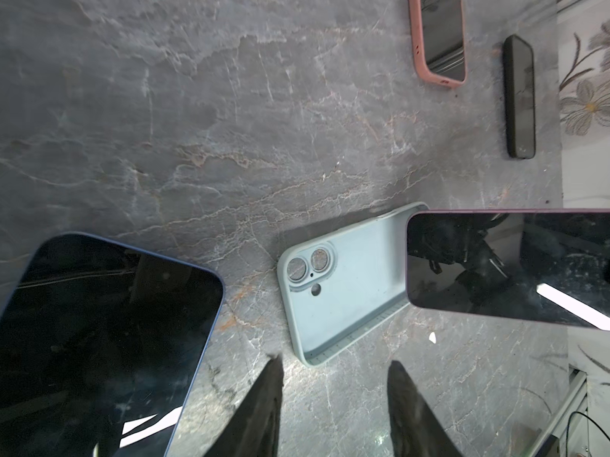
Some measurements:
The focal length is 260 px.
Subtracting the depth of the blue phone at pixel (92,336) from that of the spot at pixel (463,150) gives 0.146 meters.
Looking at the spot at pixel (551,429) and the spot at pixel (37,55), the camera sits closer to the spot at pixel (37,55).
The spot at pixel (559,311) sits 0.143 meters from the camera.
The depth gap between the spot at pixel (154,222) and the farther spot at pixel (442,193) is 0.109 meters.
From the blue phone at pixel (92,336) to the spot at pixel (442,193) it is 0.267 meters.
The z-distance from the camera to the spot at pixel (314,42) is 0.173 meters.
